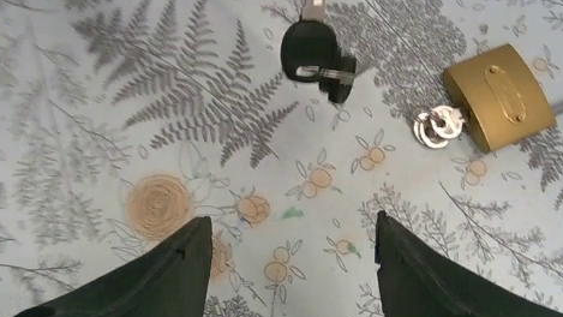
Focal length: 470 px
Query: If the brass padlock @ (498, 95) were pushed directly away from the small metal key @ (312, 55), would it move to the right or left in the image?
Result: right
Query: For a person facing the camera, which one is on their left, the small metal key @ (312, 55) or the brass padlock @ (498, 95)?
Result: the brass padlock
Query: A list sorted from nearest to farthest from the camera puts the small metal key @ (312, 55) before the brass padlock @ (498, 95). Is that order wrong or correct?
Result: correct
